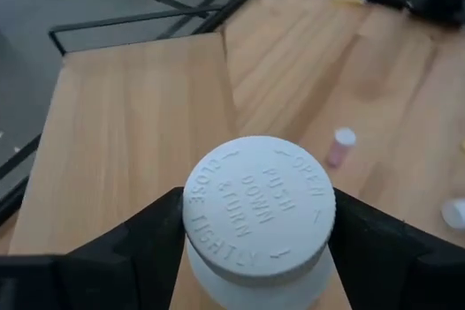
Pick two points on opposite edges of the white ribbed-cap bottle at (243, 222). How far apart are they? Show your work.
True size ≈ 4.6 cm
Endpoints: (184, 222), (333, 222)
Size in the image = 333 − 184 = 149 px
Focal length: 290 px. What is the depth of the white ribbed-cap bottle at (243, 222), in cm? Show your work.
Depth = focal length × true size / size in the image = 290 × 4.6 / 149 = 9.0 cm
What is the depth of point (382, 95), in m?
0.473
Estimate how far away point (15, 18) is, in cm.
214.2
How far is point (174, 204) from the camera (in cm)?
8.9
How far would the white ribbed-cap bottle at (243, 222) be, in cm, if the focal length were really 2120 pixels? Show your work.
Depth = focal length × true size / size in the image = 2120 × 4.6 / 149 = 65.4 cm
